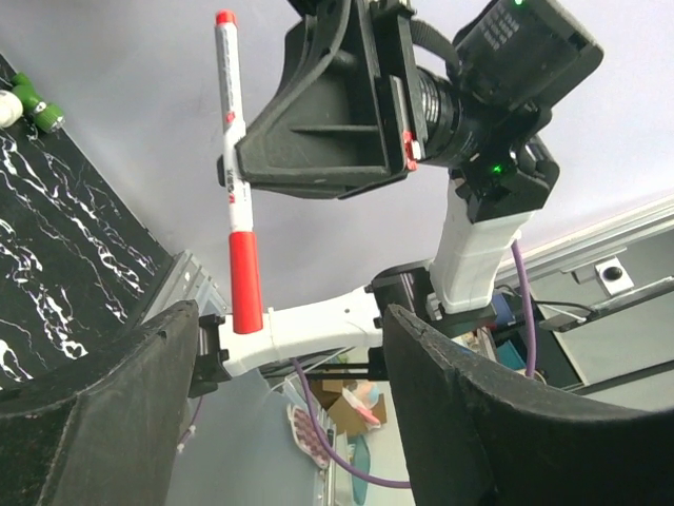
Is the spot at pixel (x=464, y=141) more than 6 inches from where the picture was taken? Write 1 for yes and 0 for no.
1

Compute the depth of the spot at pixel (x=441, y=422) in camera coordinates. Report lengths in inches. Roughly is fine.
4 inches

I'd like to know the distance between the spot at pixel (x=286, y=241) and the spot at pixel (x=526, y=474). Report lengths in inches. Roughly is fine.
30 inches

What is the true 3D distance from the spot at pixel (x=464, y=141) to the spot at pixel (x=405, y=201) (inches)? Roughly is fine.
19 inches

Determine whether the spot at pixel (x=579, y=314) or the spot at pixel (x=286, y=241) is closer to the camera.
the spot at pixel (x=579, y=314)

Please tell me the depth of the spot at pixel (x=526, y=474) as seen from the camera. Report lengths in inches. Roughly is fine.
3 inches

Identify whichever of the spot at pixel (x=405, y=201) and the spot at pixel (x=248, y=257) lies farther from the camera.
the spot at pixel (x=405, y=201)

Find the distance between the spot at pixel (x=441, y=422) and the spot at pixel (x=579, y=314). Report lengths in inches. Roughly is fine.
25 inches

